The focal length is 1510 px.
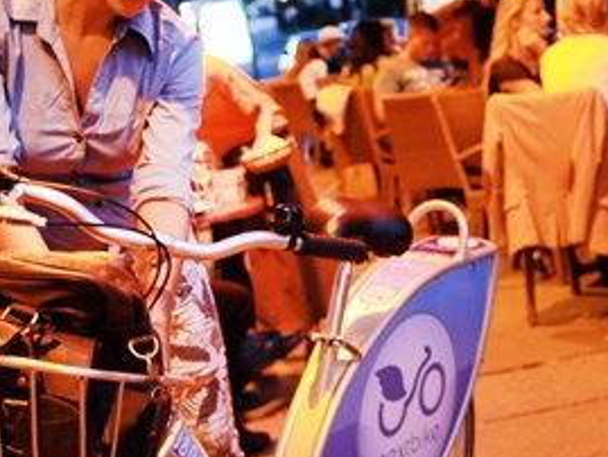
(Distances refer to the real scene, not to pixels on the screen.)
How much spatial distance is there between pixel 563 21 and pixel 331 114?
4.66 meters

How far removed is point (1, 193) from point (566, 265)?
6.15 m

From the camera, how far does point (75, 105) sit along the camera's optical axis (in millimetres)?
3120

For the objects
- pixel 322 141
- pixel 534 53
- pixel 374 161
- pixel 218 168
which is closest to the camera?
pixel 218 168

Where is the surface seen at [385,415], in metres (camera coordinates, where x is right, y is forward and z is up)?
(0.18, 3.31, -0.41)

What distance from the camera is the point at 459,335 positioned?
3.59 m

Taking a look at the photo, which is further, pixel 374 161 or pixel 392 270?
pixel 374 161

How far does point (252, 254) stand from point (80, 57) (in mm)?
3255

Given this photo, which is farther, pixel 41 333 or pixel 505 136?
pixel 505 136

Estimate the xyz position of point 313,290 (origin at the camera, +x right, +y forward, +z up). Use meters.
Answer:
(0.04, 6.12, -0.25)

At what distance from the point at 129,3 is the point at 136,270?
23.5 inches

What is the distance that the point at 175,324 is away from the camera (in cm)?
319

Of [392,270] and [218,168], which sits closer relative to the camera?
[392,270]

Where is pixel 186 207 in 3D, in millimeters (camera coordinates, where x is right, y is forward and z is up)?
(-229, 2974, 42)

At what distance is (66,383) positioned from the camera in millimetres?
2031

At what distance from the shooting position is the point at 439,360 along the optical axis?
352 cm

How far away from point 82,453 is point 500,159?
5427 millimetres

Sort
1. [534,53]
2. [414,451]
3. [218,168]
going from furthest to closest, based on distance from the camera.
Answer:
[534,53], [218,168], [414,451]

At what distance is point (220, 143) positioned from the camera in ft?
22.0

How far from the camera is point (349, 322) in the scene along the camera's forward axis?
3.26m

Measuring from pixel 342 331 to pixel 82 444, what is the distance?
50.3 inches

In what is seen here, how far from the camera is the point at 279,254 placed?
6.08m

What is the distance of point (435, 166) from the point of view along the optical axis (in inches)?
367
